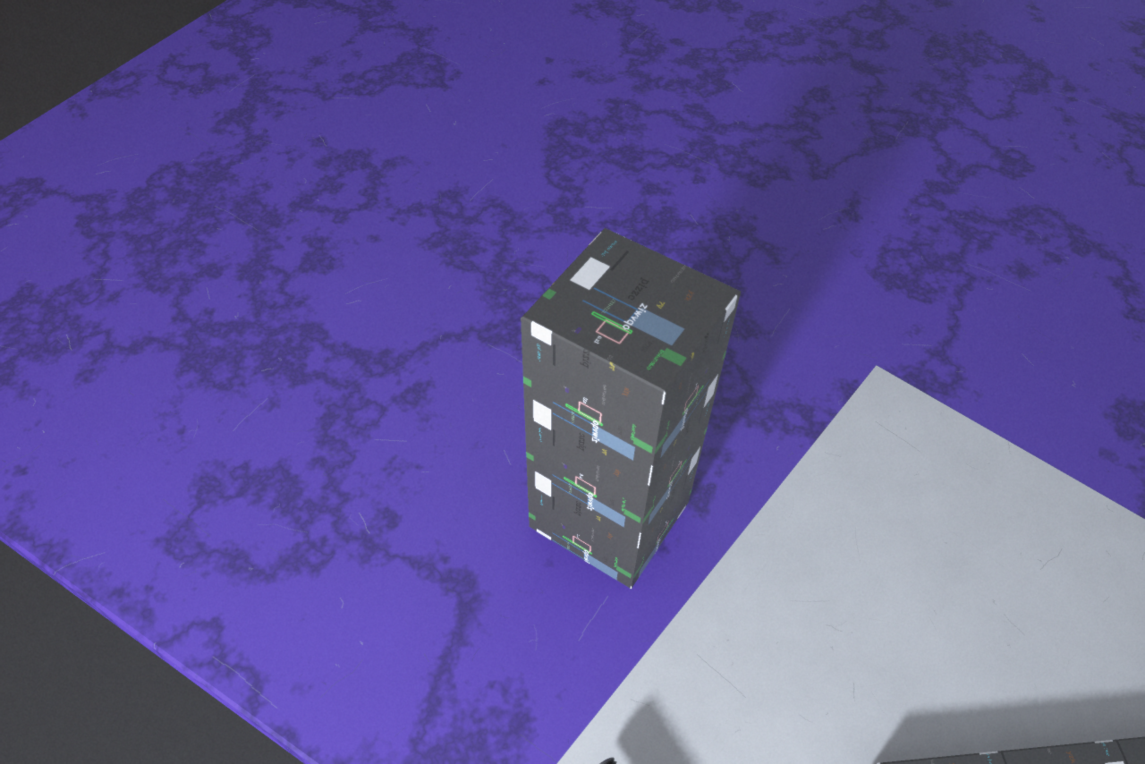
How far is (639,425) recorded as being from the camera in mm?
400

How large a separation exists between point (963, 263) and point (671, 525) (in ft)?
1.112

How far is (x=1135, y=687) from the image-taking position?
498 mm

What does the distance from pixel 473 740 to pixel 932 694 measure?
253 millimetres

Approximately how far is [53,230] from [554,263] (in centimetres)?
39.3

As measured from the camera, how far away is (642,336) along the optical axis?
389 millimetres

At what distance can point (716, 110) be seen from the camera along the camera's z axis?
31.80 inches

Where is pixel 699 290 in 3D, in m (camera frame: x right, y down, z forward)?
(0.058, -0.042, 0.406)

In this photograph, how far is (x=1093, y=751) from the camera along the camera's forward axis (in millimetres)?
457

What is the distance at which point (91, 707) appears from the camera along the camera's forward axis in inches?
51.54

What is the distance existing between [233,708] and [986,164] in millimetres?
712

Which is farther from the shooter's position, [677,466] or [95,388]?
[95,388]

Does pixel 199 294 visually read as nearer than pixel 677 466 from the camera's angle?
No

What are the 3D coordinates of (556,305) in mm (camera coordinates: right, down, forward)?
(-7, -34, 399)

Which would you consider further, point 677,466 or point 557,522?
point 557,522

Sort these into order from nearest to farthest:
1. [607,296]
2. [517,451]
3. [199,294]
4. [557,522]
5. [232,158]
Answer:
1. [607,296]
2. [557,522]
3. [517,451]
4. [199,294]
5. [232,158]

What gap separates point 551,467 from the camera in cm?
47.8

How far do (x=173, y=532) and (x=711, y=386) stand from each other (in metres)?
0.339

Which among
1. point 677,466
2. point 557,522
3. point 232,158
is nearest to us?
point 677,466

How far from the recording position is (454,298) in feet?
2.179

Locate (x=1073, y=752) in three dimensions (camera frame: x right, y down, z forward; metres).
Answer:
(0.256, 0.189, 0.456)

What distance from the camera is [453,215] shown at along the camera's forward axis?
718 mm

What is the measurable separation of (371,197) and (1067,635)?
579 millimetres
